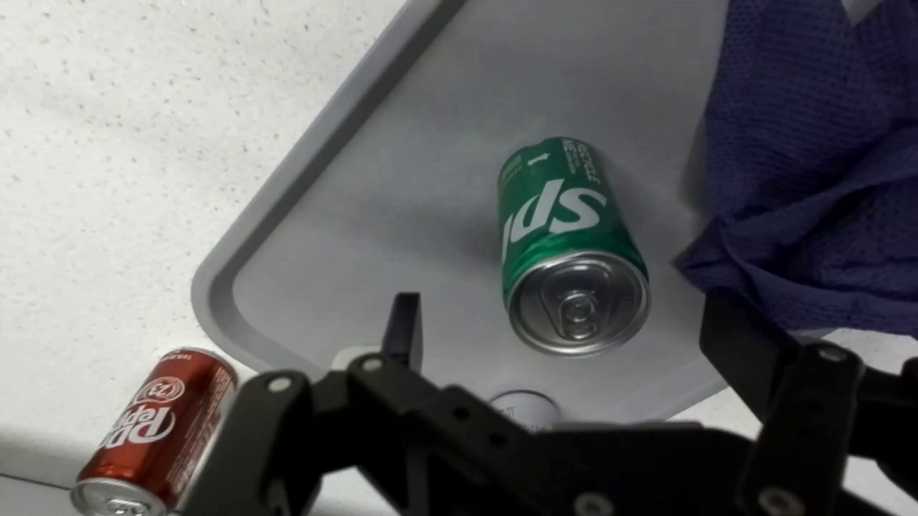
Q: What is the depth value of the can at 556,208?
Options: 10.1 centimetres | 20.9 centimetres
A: 20.9 centimetres
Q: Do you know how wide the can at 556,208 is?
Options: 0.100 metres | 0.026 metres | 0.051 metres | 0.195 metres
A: 0.051 metres
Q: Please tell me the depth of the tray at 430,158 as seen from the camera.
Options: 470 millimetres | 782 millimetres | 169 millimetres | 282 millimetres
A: 282 millimetres
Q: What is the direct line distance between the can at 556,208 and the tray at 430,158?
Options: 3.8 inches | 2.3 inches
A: 3.8 inches
